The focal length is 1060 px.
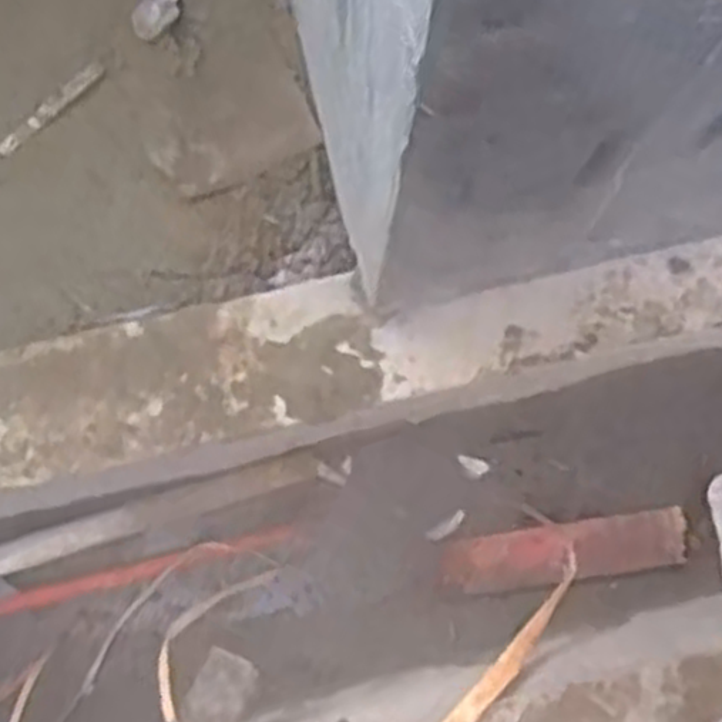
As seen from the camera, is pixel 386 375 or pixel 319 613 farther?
pixel 319 613

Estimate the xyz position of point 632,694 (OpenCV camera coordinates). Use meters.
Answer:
(0.262, 0.321, 1.027)

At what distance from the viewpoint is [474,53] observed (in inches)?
19.75

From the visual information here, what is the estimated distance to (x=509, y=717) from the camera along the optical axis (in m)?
1.03

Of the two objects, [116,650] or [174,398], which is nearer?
[174,398]

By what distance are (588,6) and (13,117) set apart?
0.81 meters

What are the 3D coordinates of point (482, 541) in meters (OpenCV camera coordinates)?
(0.139, 0.208, 1.222)

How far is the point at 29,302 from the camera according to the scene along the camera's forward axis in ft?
3.49

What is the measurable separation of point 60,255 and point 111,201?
0.254 ft

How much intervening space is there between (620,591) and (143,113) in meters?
0.75

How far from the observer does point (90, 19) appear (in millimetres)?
1146

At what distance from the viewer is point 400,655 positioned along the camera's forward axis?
1.22 m

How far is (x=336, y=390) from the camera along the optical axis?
102.8 cm

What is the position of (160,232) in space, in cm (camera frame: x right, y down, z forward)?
(-20.8, -13.3, 109.2)

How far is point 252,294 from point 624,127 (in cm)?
48.3

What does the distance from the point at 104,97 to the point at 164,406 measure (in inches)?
13.74

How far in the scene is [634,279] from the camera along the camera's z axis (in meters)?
1.05

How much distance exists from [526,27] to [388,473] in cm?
78.8

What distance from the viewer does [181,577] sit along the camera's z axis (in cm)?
121.7

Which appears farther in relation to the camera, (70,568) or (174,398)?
(70,568)

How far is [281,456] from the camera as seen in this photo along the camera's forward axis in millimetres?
1213
